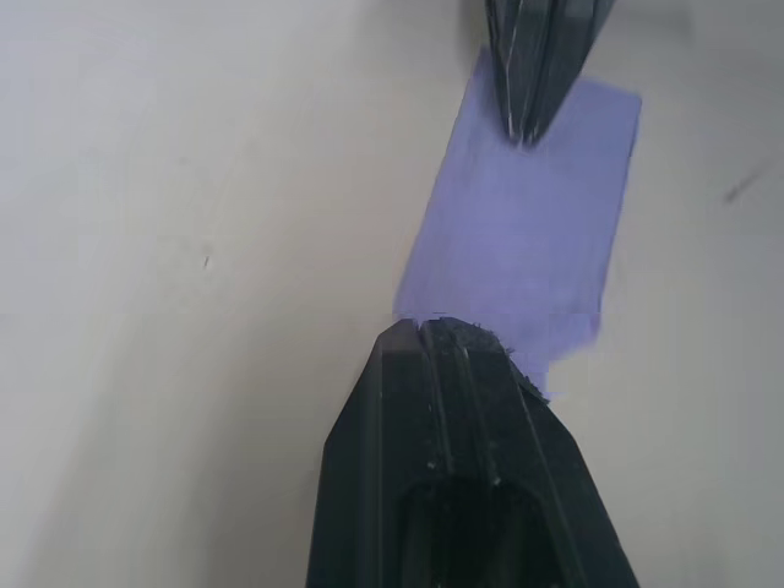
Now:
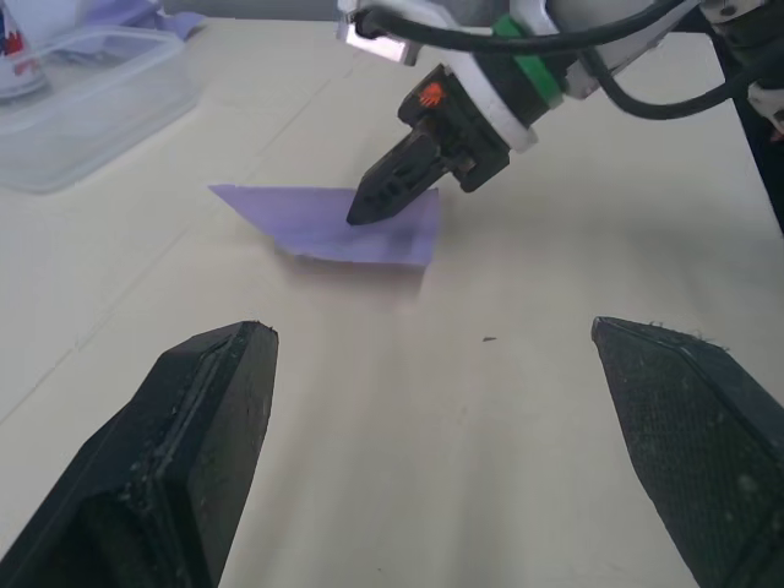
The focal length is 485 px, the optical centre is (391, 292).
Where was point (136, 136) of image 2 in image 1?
out of view
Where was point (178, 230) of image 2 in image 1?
out of view
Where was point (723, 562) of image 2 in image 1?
on the gripper
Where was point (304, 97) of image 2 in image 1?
out of view
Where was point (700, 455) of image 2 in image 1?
on the gripper
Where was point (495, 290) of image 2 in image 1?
out of view
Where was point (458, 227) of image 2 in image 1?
out of view
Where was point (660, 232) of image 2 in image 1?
out of view
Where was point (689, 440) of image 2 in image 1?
on the gripper
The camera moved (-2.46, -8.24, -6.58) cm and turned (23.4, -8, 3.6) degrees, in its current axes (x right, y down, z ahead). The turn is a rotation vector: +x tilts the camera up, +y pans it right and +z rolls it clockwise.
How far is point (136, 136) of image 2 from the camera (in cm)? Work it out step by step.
Match in image 1: out of view, so can't triangulate
Depth by eye ≈ 41.2 cm
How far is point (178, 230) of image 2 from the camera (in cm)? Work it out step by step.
Match in image 1: out of view, so can't triangulate
Depth by eye ≈ 32.0 cm
